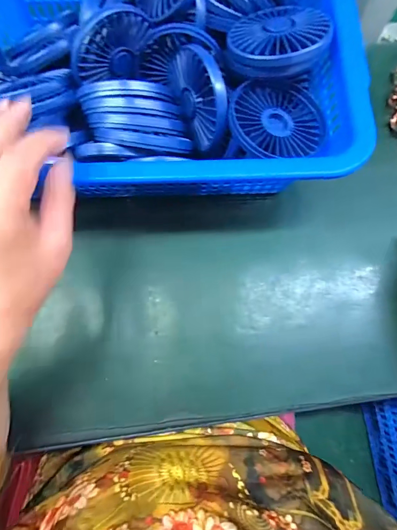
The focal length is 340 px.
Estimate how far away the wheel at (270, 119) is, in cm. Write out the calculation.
Edges: (228, 119), (323, 119)
Real span ≈ 8.3 cm
Span in the image = 323 − 228 = 95 px
Distance from the camera = focal length × real span ÷ span in the image = 340 × 8.3 ÷ 95 = 29.7 cm
